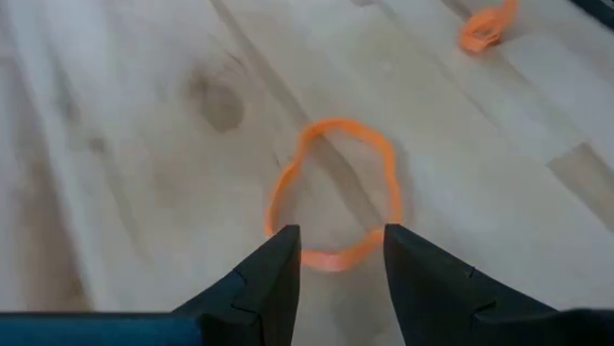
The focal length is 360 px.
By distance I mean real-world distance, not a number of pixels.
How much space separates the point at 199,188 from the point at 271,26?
99 millimetres

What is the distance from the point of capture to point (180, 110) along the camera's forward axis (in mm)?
148

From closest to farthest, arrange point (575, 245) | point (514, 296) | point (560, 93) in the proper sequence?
point (514, 296) → point (575, 245) → point (560, 93)

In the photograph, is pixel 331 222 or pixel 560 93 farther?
pixel 560 93

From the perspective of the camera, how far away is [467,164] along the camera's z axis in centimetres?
15.1

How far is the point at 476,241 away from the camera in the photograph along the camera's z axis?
0.132m

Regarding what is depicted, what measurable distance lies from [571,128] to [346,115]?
0.115 metres

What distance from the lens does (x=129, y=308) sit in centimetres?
10.7

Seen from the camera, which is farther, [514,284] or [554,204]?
[554,204]

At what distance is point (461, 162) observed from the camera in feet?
0.498

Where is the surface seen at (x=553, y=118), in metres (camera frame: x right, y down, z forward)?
(0.123, -0.027, 0.173)

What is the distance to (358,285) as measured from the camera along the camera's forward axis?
0.118m

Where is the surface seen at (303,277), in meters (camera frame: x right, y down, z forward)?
(-0.001, 0.035, 0.118)

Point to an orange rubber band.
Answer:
(334,188)

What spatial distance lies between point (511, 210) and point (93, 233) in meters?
0.156

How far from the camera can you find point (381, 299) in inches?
4.60

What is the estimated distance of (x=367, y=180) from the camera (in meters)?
0.141

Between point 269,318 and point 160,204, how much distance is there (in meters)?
0.079
